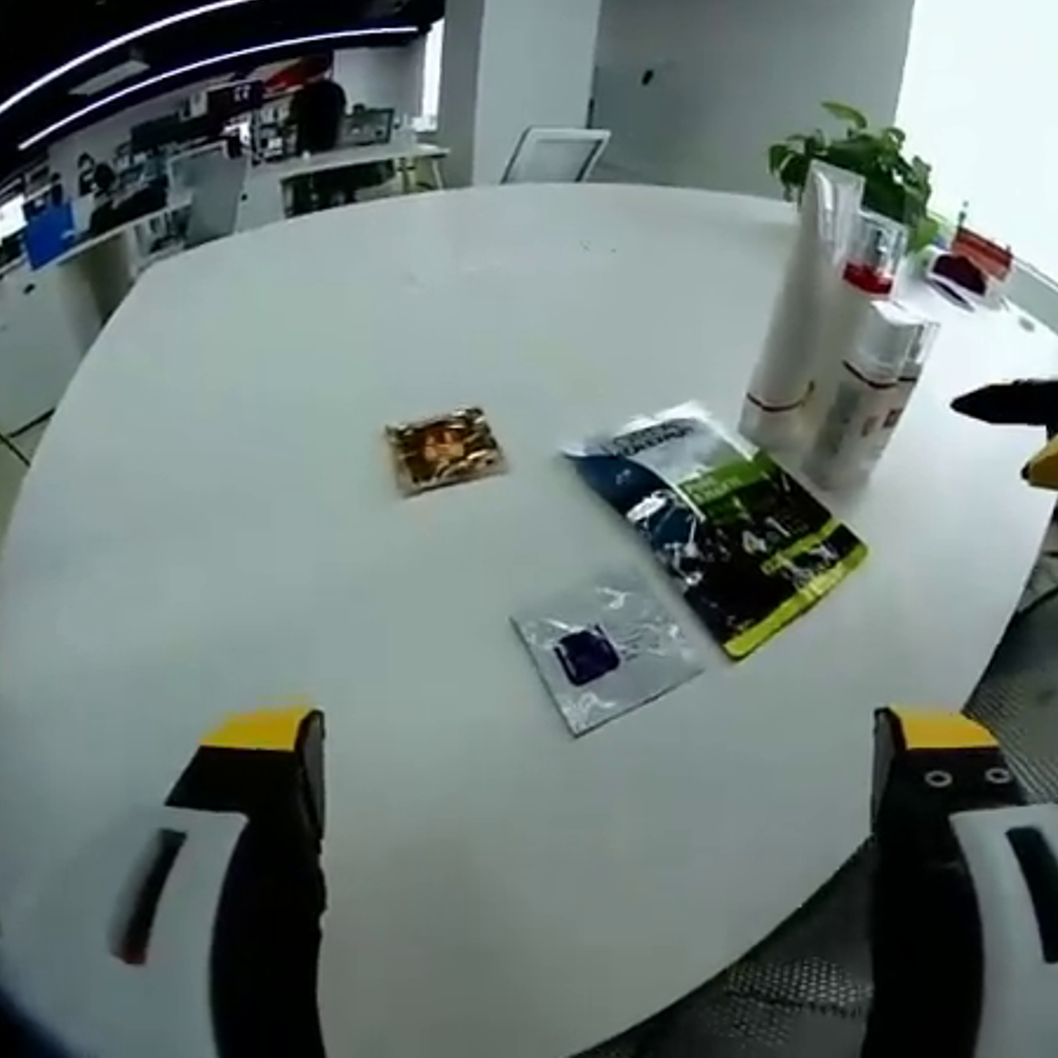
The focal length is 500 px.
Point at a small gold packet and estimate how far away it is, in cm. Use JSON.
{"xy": [452, 447], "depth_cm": 29.2}
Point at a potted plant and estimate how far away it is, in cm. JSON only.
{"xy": [896, 186], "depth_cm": 68.7}
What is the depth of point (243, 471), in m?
0.260
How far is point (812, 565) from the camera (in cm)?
24.7
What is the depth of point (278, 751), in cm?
7.4
